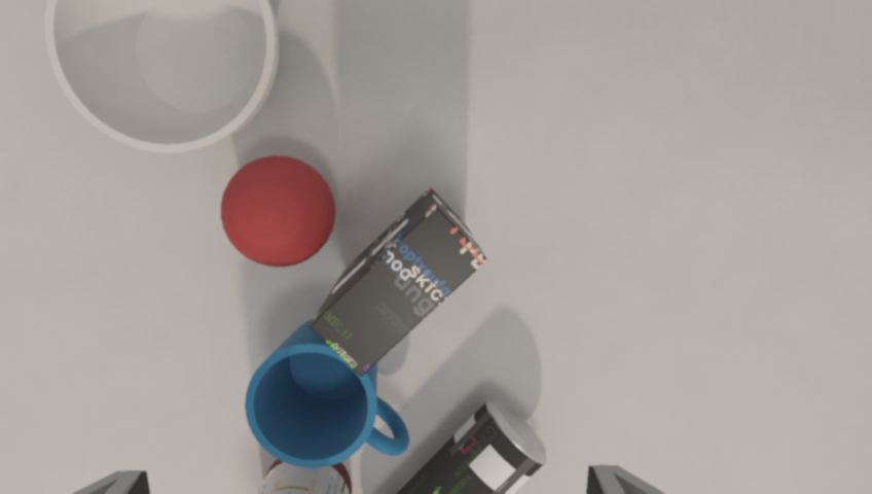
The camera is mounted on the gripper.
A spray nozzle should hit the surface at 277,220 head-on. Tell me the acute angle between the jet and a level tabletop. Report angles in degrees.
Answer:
about 80 deg
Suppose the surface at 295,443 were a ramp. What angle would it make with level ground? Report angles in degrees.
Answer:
about 86 deg
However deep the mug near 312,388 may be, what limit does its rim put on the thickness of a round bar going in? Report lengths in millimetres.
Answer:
about 64 mm
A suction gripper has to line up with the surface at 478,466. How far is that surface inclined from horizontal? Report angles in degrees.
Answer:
about 26 deg
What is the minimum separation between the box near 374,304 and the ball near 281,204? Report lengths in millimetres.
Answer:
about 20 mm
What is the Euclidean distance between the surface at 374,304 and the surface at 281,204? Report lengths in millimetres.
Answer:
about 98 mm
